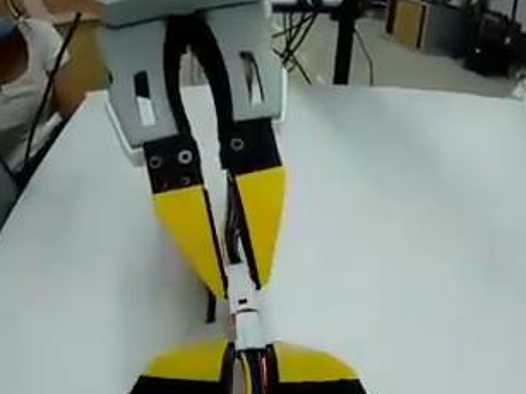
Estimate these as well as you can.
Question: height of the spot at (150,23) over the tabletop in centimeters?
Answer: Around 17.3 cm

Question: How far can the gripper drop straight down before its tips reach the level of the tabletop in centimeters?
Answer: Around 8.3 cm

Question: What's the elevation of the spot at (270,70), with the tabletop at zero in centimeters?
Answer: Around 15.3 cm

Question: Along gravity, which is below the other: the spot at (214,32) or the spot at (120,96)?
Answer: The spot at (120,96)

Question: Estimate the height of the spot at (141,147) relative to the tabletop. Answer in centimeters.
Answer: Around 12.8 cm

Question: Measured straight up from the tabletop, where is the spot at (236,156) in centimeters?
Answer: Around 12.5 cm

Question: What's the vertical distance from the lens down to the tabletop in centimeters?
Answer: Around 20.1 cm

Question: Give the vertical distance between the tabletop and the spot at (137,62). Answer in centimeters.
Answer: Around 15.8 cm

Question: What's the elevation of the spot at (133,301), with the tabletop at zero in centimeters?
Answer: Around 0.0 cm

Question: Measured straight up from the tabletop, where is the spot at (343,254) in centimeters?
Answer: Around 0.0 cm

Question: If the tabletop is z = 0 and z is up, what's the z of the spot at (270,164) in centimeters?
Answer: Around 12.2 cm

